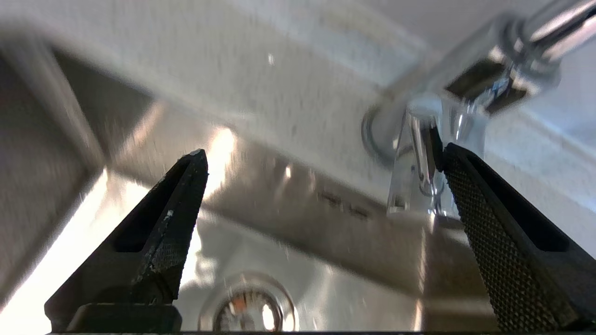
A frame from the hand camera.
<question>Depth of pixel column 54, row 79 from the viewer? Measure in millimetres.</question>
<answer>approximately 215 mm</answer>
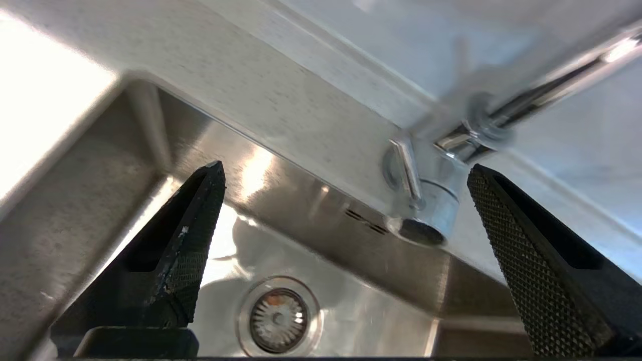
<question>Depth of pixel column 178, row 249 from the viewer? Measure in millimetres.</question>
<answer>approximately 81 mm</answer>
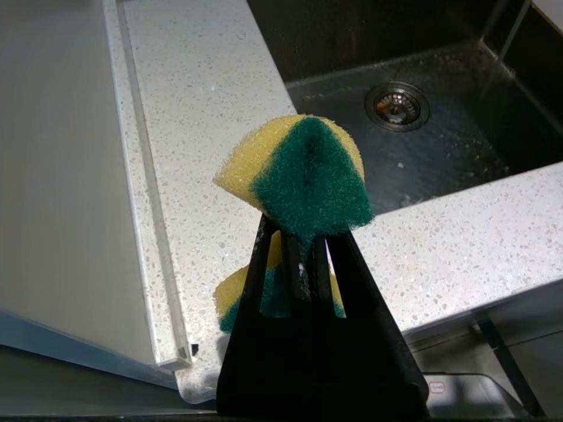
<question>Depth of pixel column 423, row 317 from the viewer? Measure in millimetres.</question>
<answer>approximately 295 mm</answer>
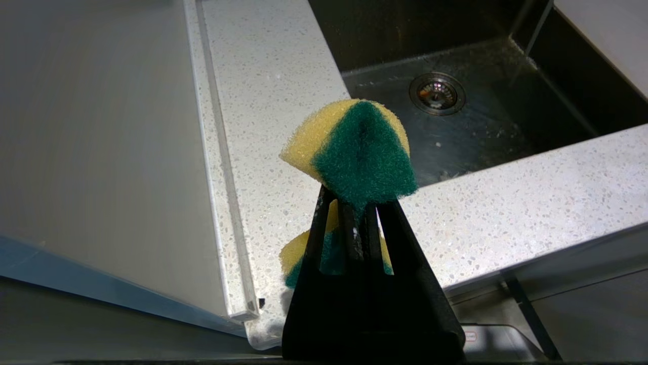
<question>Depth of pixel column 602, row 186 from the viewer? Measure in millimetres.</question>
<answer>approximately 325 mm</answer>
